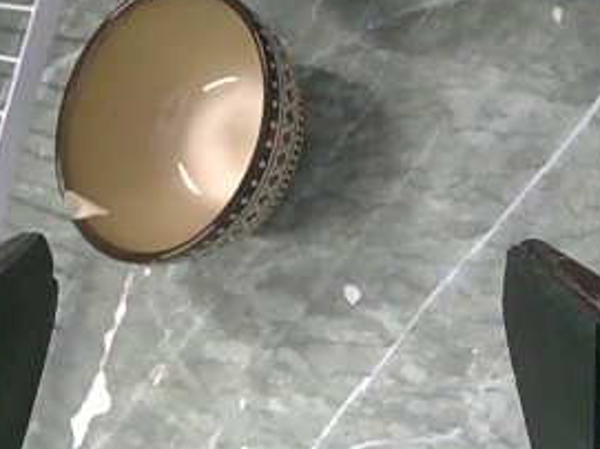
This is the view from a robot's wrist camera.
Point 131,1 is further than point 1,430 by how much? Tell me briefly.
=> Roughly 23.0 centimetres farther from the camera.
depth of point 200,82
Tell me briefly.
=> Roughly 37.9 centimetres.
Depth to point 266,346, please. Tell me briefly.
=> I'd estimate 36.5 centimetres.
